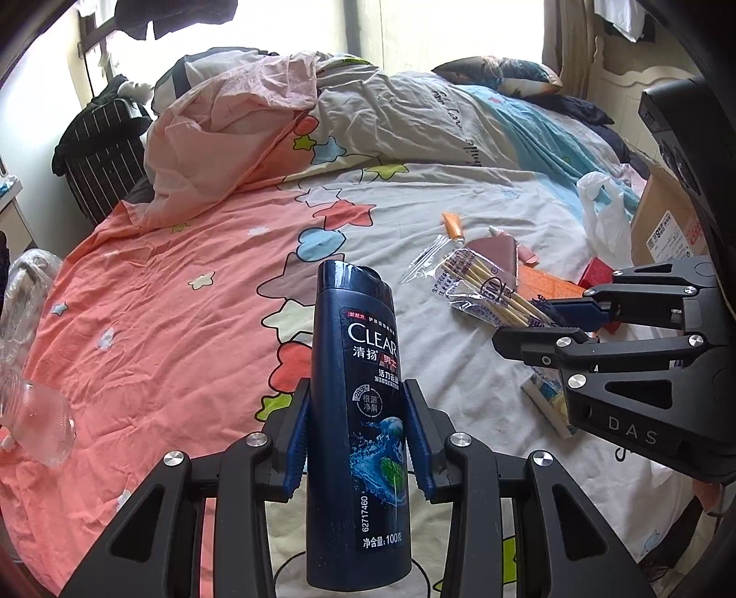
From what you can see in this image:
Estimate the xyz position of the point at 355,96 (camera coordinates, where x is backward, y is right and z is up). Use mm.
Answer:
(-410, -3, 404)

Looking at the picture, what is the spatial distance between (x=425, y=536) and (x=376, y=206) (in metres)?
0.37

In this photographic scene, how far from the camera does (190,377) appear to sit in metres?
0.22

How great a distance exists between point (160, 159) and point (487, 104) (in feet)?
2.14

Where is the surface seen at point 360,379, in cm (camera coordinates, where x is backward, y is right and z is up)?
(-9.7, 0.1, -2.2)

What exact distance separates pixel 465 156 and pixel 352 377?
0.48m

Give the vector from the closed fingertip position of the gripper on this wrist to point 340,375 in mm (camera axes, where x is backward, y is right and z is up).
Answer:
(35, -5, 14)

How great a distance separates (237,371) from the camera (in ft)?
0.73

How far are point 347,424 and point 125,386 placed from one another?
27.1cm

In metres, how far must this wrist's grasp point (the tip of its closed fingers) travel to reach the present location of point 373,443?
0.05

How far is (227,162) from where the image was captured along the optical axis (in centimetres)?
38.0

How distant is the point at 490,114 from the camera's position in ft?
1.43

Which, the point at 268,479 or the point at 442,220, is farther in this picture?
the point at 442,220

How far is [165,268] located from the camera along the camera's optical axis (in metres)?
0.31

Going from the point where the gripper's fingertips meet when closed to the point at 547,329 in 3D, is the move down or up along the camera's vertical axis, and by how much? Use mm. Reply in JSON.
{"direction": "up", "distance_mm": 28}

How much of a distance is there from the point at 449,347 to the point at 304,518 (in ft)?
0.57

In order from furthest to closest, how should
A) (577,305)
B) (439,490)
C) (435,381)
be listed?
1. (435,381)
2. (577,305)
3. (439,490)

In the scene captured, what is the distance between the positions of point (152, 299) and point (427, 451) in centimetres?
35.1

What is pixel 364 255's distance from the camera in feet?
1.00

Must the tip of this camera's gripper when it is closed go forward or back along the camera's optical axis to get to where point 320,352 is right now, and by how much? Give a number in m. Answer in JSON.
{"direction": "back", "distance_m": 0.026}

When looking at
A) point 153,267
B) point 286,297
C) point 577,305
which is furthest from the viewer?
point 153,267

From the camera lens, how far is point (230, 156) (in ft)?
1.24

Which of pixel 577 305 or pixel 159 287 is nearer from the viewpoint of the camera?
pixel 577 305

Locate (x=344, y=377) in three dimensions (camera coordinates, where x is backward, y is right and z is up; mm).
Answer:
(-96, -4, -21)

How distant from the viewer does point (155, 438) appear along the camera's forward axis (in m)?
0.18

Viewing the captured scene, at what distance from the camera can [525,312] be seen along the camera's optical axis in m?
0.13
